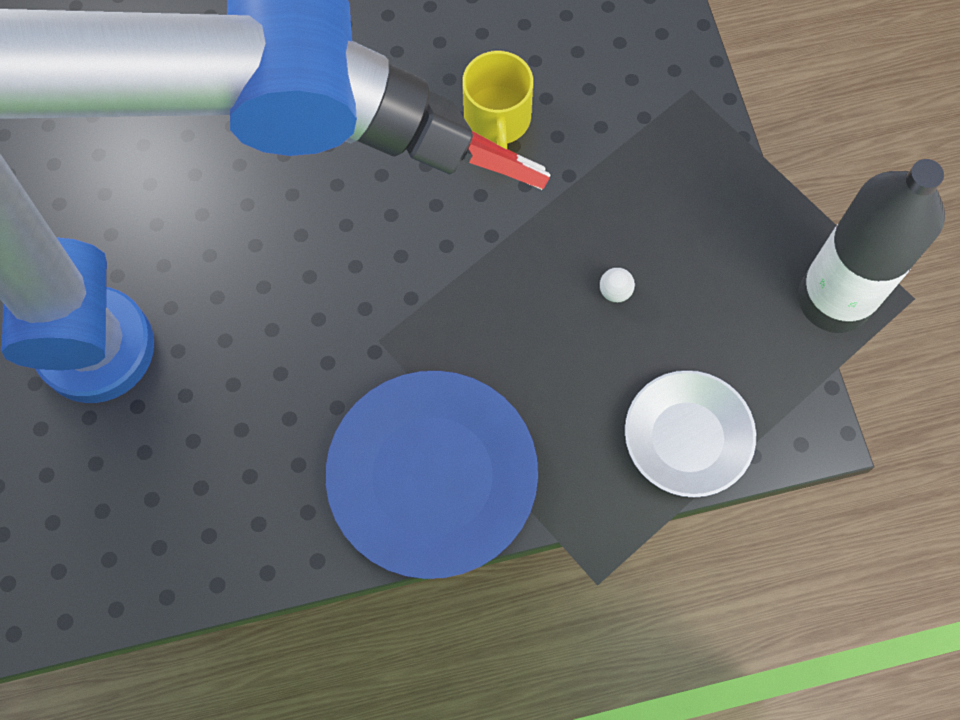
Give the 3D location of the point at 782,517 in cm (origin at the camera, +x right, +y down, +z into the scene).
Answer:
(56.7, 29.5, 222.0)

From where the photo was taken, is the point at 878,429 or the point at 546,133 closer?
the point at 546,133

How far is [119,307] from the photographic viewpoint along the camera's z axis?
1359 mm

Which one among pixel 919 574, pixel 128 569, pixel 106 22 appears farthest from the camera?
pixel 919 574

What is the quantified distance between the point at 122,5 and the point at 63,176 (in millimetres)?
251

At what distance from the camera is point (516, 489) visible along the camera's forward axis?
1.31 meters

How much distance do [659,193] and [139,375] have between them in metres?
0.65

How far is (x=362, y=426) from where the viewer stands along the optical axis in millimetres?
1332

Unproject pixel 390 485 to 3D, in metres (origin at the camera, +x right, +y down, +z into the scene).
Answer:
(-0.100, 0.140, 1.321)

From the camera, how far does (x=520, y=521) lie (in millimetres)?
1289

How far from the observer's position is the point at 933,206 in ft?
3.71

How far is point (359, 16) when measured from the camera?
1.52m

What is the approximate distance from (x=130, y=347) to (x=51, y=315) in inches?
6.64

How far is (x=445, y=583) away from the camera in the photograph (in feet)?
7.17

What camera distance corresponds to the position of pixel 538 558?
7.218ft

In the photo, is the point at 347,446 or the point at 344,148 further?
the point at 344,148

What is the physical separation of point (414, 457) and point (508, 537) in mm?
141
